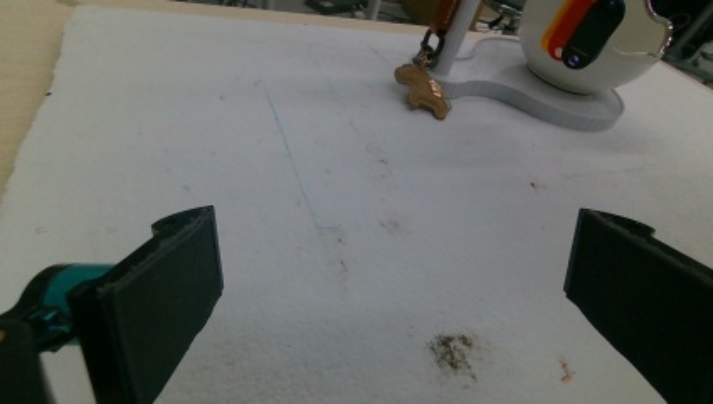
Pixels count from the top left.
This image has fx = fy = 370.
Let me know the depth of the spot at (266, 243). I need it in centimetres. 17.6
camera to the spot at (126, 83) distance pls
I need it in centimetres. 23.6
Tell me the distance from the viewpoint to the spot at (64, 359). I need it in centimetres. 11.1
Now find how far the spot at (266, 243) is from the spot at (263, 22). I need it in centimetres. 26.4
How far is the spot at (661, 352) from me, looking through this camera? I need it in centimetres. 6.5
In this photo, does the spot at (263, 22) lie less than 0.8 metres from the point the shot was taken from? yes
